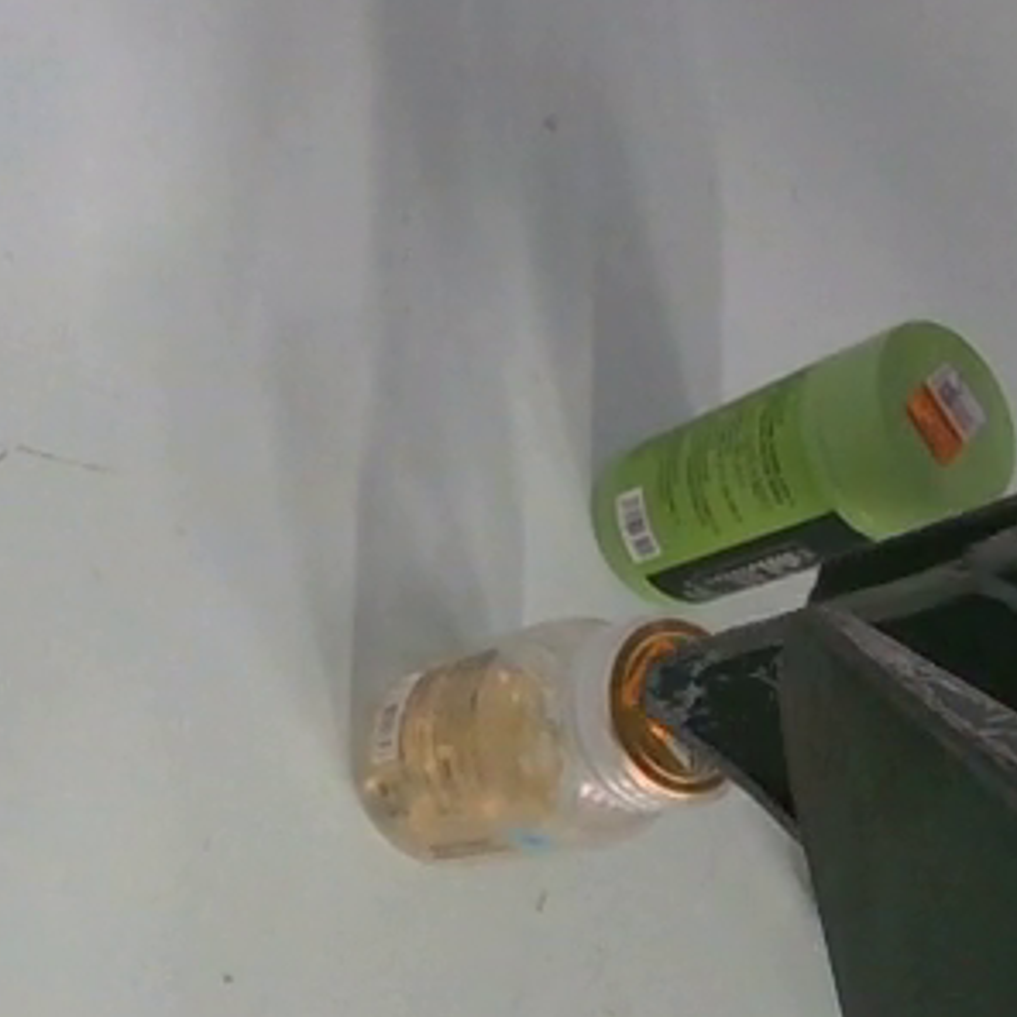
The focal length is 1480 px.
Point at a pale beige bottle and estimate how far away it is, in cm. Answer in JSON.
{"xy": [520, 761], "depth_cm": 30.9}
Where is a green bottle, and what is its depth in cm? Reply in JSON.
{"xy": [853, 451], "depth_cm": 34.5}
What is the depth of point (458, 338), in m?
0.418
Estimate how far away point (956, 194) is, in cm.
56.4
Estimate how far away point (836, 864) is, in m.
0.131
